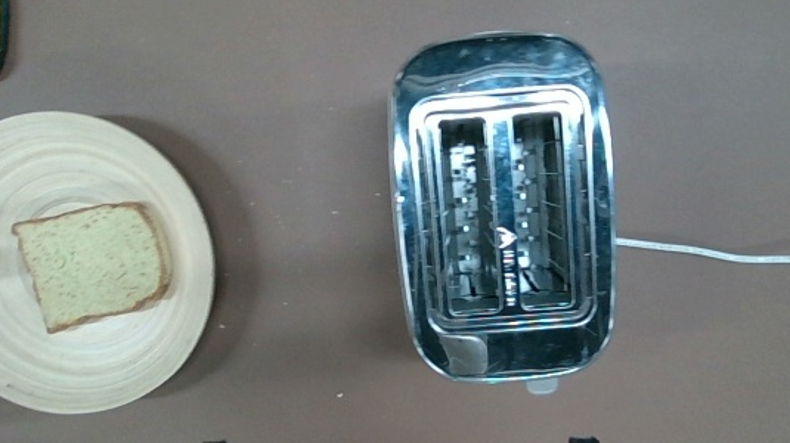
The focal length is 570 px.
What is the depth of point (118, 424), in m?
0.628
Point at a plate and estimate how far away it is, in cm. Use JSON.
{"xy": [95, 358], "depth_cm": 59.2}
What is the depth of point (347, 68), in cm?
57.2
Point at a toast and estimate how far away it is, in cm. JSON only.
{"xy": [92, 266], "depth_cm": 57.8}
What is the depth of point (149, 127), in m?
0.586
